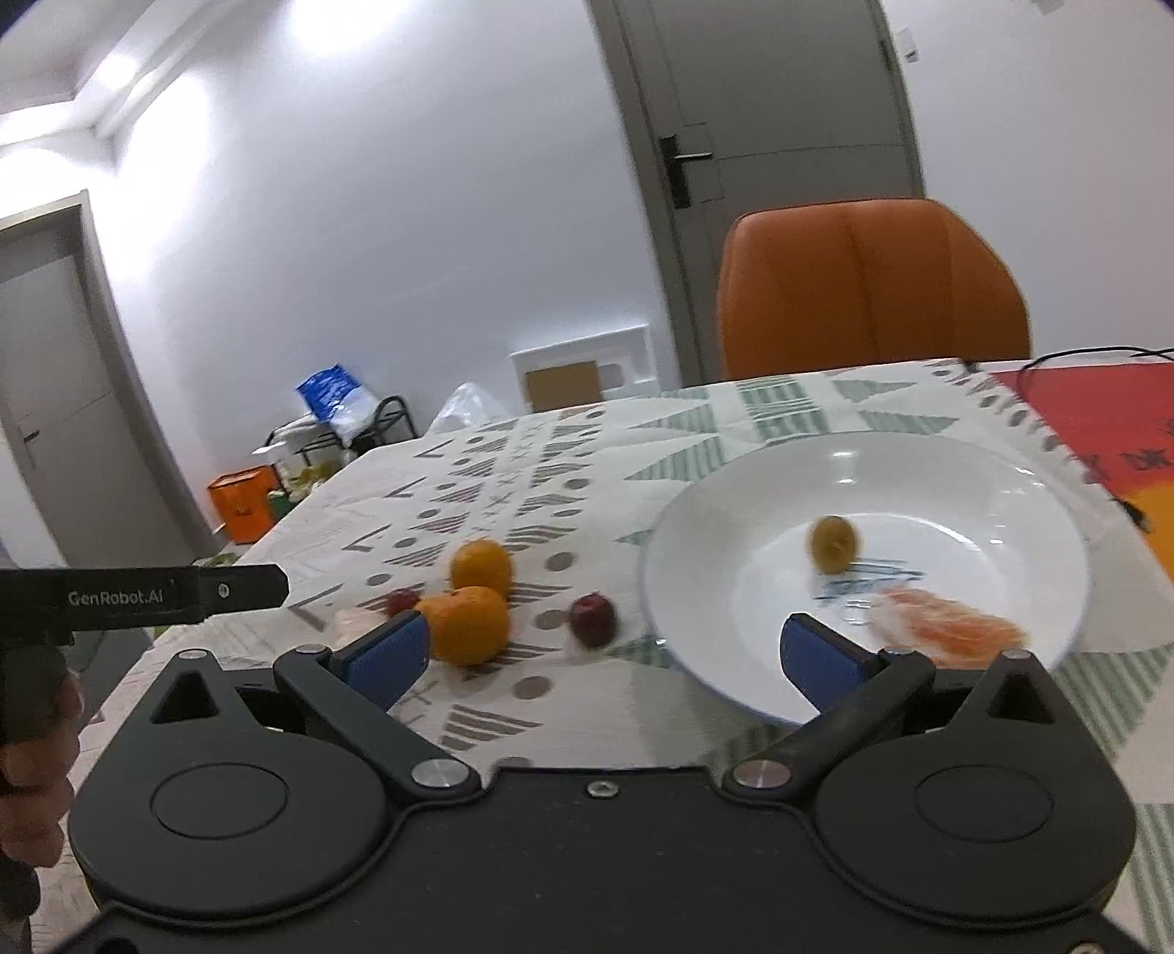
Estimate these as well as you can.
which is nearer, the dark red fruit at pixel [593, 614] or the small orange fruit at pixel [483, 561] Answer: The dark red fruit.
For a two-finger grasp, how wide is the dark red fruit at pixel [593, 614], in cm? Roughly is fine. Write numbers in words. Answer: Two centimetres.
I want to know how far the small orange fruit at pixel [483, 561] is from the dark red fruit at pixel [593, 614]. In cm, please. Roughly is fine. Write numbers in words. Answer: Seven centimetres.
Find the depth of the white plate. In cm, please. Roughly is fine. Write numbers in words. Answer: Twenty-five centimetres.
